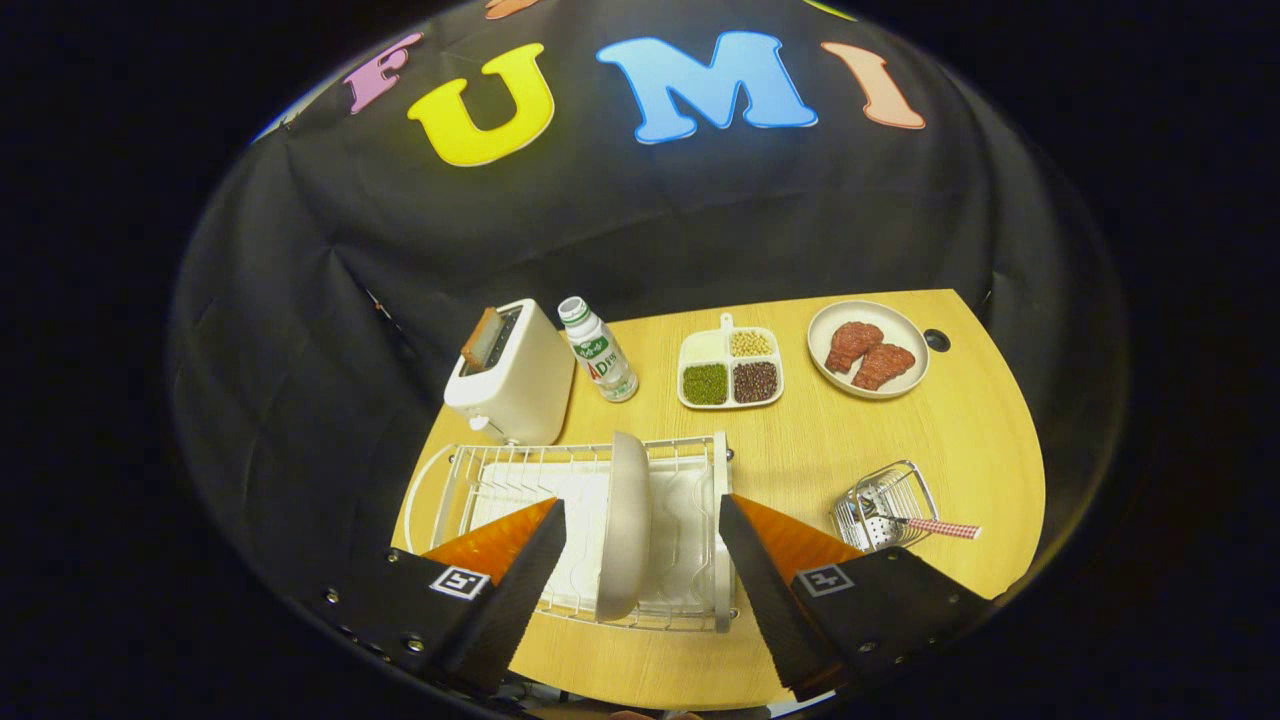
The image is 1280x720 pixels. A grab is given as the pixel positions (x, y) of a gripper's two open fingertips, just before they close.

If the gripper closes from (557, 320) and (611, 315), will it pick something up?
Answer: Yes

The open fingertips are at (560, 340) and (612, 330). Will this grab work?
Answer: No

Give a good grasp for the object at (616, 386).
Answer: [[564, 335], [598, 312]]

